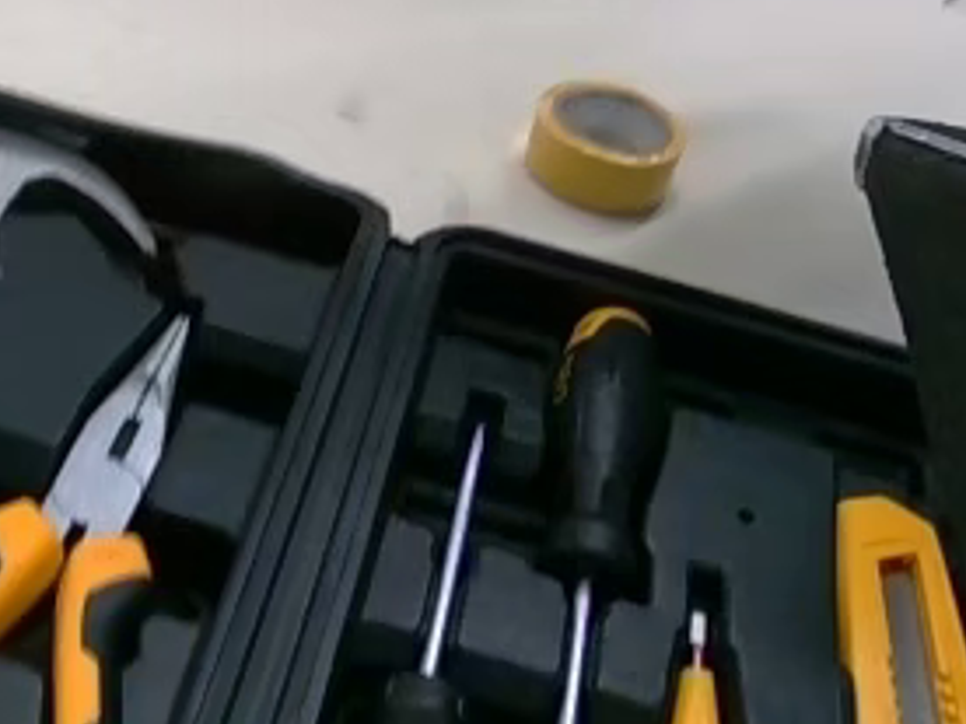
the tape roll est. width:
42 mm.
the screwdriver at <607, 417> camera distance:
300 mm.
